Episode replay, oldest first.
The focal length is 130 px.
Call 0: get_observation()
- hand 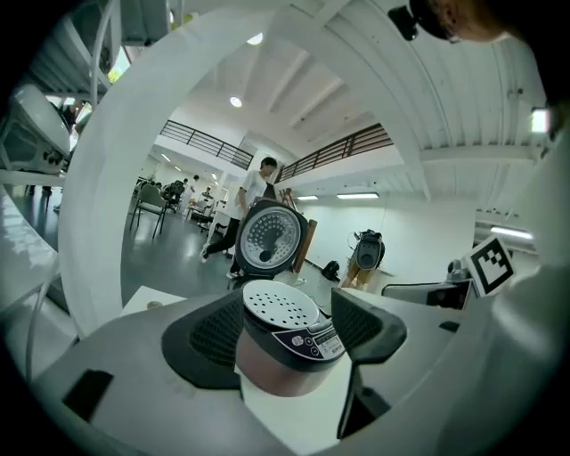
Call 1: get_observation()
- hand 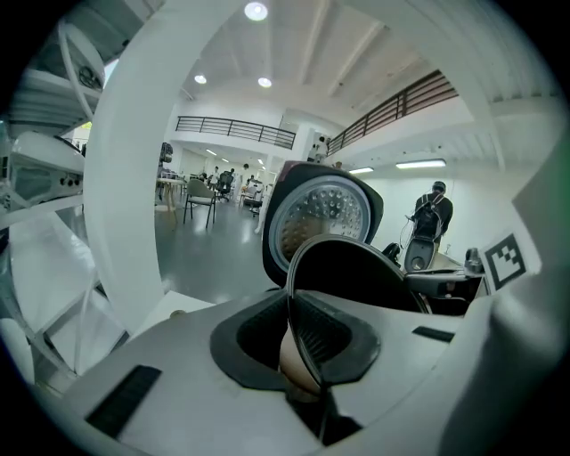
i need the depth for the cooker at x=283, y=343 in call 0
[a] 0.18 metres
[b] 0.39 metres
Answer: [a] 0.18 metres
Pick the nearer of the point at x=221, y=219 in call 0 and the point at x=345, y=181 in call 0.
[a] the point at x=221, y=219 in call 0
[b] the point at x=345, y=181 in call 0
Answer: [a] the point at x=221, y=219 in call 0
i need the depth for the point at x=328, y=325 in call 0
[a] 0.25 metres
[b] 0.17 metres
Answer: [a] 0.25 metres
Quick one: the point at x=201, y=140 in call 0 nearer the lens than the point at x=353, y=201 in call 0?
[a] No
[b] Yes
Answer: [a] No
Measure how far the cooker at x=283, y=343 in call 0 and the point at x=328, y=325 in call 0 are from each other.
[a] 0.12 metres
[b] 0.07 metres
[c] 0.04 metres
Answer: [a] 0.12 metres
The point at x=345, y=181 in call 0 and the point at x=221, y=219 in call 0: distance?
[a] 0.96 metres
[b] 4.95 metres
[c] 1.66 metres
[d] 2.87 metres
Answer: [d] 2.87 metres
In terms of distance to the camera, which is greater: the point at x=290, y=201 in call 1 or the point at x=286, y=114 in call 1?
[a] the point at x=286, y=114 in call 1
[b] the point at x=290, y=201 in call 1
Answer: [a] the point at x=286, y=114 in call 1
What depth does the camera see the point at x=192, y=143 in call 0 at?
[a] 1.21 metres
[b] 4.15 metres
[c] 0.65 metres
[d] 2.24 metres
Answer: [b] 4.15 metres
